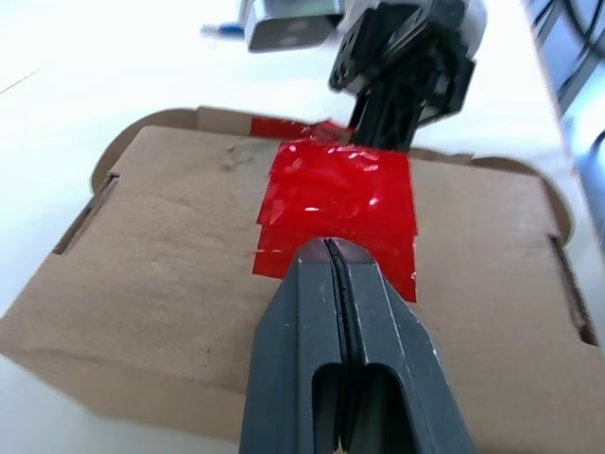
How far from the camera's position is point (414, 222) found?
0.113 metres

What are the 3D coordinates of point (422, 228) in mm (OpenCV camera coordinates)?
(37, 0, 115)

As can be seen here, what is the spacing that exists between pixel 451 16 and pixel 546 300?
104mm

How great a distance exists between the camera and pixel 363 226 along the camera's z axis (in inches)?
4.88

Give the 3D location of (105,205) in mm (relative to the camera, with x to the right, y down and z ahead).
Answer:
(-61, -7, 115)

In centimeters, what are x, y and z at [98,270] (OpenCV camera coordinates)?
(-5.4, 1.1, 9.9)

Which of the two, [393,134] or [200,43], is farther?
[200,43]

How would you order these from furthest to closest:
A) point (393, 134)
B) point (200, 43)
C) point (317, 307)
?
point (200, 43)
point (393, 134)
point (317, 307)

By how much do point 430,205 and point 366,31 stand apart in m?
0.086

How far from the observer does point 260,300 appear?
0.094 m

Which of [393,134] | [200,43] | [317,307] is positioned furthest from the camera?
[200,43]

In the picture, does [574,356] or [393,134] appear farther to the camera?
[393,134]

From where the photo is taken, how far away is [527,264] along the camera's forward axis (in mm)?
105

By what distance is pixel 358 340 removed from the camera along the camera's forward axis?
7.7 centimetres

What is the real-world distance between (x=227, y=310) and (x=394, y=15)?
0.137 metres

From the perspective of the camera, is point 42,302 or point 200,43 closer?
point 42,302

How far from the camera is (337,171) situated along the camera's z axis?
11.4cm

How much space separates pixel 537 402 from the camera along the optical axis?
83 mm

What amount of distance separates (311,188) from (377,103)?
0.062m

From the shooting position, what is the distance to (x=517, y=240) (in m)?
0.110

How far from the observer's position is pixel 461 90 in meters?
0.147

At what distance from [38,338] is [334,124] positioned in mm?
117

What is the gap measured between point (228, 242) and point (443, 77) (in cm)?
10.8
